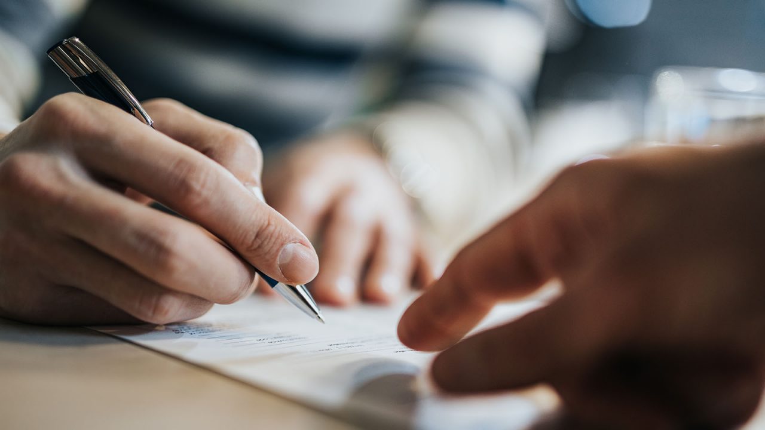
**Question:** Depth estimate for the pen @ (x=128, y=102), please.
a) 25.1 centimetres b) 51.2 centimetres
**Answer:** a

